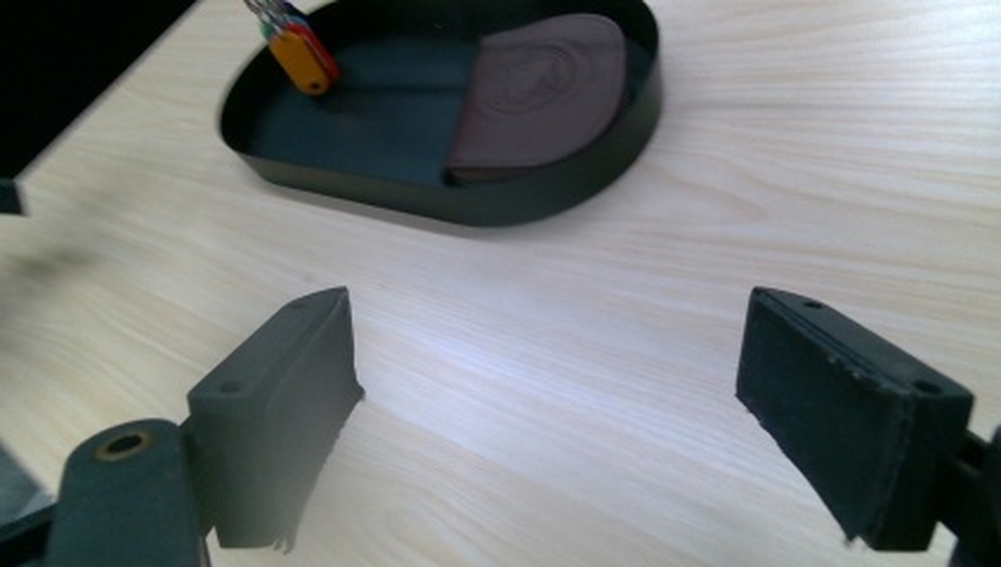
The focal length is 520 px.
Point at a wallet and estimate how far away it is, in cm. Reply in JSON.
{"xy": [544, 88], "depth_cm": 24.9}
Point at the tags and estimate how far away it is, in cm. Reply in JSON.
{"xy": [293, 53], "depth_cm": 33.4}
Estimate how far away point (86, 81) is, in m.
0.567
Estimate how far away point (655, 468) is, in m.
0.173
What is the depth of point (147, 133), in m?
0.429
